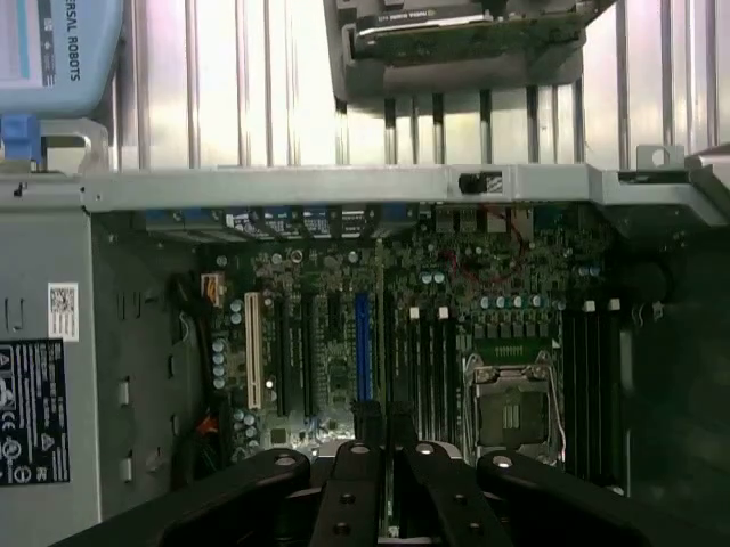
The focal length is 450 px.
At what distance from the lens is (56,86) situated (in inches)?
12.34

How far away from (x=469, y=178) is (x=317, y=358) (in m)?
0.199

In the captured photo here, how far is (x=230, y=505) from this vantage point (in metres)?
0.085

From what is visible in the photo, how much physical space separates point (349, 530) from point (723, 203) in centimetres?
24.3

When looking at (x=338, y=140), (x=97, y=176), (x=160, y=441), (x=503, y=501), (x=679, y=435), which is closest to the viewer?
(x=503, y=501)

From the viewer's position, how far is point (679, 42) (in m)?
0.382

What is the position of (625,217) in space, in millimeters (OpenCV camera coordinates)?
(161, -38, 273)

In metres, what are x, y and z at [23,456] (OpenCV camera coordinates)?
(-0.149, 0.078, 0.194)

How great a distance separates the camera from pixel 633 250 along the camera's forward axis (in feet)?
1.097

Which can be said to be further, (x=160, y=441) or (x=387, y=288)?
(x=387, y=288)

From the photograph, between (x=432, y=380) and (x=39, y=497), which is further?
(x=432, y=380)

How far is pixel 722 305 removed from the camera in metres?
0.260

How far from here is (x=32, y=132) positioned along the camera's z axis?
200mm

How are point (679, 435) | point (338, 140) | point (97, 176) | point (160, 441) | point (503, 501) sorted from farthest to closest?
point (338, 140)
point (679, 435)
point (160, 441)
point (97, 176)
point (503, 501)

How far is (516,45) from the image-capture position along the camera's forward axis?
1.057 feet

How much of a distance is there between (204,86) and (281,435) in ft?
0.929

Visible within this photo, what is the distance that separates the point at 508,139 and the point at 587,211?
0.299ft

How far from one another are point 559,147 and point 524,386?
20.1 centimetres

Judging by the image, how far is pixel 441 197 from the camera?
200 mm

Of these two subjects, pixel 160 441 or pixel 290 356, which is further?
pixel 290 356

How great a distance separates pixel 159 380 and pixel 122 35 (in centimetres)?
27.7

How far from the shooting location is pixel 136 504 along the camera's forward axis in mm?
230

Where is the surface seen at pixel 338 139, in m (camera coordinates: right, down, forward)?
(-0.021, -0.113, 0.365)
